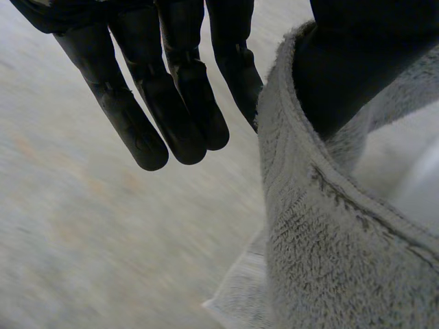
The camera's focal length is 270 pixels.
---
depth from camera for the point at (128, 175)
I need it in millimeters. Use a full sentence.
From where the picture was taken, the point at (128, 175) is about 511 millimetres away.

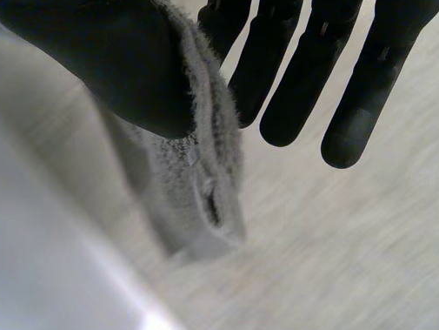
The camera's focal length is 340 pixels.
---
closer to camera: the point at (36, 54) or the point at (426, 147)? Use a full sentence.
Between the point at (36, 54) and the point at (426, 147), the one more in the foreground is the point at (426, 147).

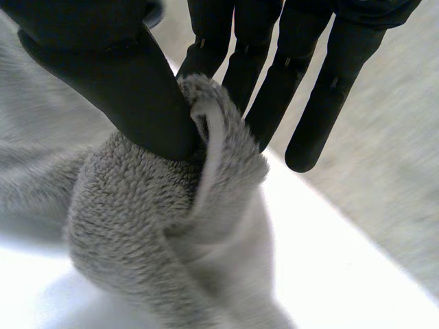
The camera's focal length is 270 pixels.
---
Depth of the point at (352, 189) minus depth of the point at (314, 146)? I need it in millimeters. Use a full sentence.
Subtracting the depth of the point at (314, 146) from that of the point at (352, 189) gives 455 millimetres.

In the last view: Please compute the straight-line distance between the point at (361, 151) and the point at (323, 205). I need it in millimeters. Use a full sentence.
Taking depth into account, the point at (361, 151) and the point at (323, 205) are 145 millimetres apart.

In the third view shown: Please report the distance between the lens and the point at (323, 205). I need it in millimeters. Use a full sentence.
The camera's distance to the point at (323, 205) comes out to 607 millimetres.

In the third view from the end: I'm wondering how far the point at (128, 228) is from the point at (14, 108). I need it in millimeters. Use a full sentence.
The point at (14, 108) and the point at (128, 228) are 311 millimetres apart.

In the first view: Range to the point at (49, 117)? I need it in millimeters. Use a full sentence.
From the lens, the point at (49, 117) is about 508 millimetres away.

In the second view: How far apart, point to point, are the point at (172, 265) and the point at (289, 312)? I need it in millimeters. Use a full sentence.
The actual distance between the point at (172, 265) and the point at (289, 312) is close to 199 millimetres.

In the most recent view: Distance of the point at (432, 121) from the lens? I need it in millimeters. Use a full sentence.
The point at (432, 121) is at a depth of 477 millimetres.

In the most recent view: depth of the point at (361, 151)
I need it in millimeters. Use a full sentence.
The point at (361, 151) sits 552 millimetres from the camera.

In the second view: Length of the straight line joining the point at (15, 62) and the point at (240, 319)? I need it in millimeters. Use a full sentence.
The point at (15, 62) and the point at (240, 319) sit about 579 millimetres from each other.

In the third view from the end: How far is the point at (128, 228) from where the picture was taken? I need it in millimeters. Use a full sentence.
The estimated depth of the point at (128, 228) from the camera is 497 millimetres.

